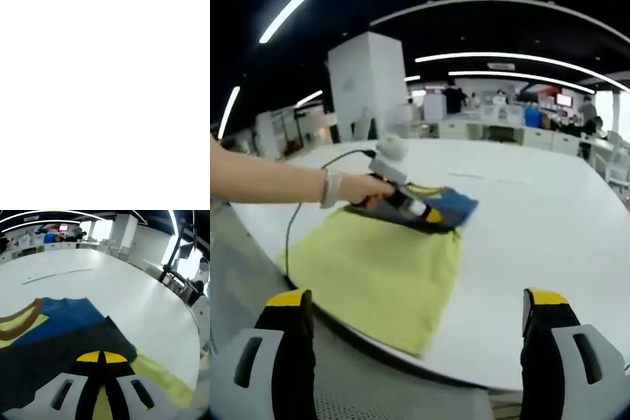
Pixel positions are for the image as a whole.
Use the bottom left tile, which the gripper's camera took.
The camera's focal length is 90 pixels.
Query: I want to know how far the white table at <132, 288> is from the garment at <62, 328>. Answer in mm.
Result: My estimate is 274 mm.
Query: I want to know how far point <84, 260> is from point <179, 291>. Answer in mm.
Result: My estimate is 2153 mm.
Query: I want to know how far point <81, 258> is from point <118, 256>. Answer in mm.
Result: My estimate is 3250 mm.
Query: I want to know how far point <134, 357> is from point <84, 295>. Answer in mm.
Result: My estimate is 176 mm.
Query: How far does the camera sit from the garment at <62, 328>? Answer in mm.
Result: That's 139 mm.
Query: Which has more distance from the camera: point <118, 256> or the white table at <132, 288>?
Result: Point <118, 256> is further away.
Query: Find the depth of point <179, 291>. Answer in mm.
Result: Its depth is about 1575 mm.
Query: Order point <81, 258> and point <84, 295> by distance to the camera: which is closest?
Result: That's point <84, 295>.
